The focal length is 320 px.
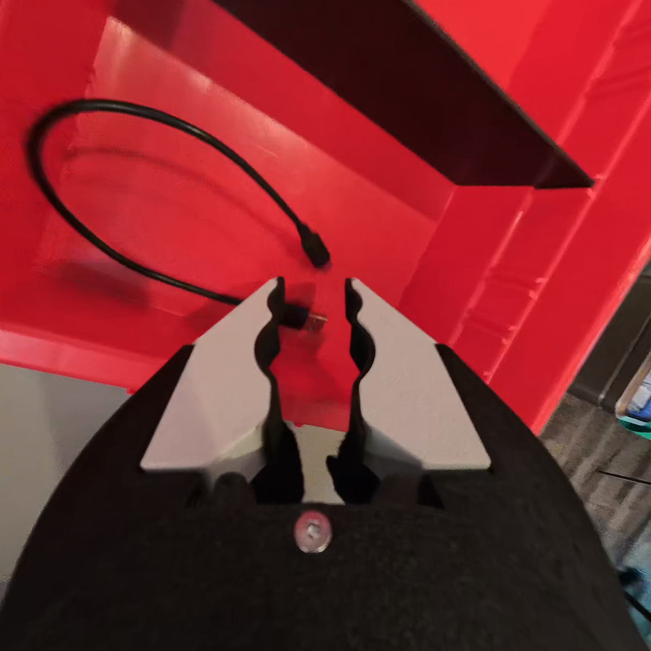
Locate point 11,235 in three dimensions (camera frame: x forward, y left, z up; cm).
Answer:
(11.2, 11.6, 3.3)

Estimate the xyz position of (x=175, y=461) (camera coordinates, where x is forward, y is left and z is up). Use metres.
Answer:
(0.064, 0.030, -0.027)

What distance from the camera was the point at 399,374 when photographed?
0.085 m

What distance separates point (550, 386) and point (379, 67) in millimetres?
139

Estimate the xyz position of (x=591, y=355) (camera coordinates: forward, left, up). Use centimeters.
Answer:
(101.9, -83.2, -9.1)

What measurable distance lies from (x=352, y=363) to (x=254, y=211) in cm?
11.3

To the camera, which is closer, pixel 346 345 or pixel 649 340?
pixel 346 345

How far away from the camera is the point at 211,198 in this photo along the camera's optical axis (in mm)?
150

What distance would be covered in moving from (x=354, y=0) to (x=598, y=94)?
122mm

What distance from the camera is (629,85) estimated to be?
0.425 feet

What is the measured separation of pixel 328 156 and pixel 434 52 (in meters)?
0.073

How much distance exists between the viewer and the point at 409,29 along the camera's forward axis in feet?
0.302

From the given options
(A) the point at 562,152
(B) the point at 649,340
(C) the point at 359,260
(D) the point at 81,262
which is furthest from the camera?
(B) the point at 649,340

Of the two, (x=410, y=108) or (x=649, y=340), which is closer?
(x=410, y=108)

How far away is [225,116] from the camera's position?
14.0 cm

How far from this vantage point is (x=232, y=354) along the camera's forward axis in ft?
0.295

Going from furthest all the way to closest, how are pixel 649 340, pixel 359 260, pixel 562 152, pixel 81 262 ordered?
pixel 649 340 → pixel 359 260 → pixel 81 262 → pixel 562 152

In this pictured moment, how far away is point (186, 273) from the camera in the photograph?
0.159 metres

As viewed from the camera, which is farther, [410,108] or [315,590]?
[410,108]

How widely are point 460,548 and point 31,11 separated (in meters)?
0.165

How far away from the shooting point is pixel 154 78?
0.126 metres

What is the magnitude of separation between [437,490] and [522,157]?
0.450ft

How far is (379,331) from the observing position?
0.099 metres
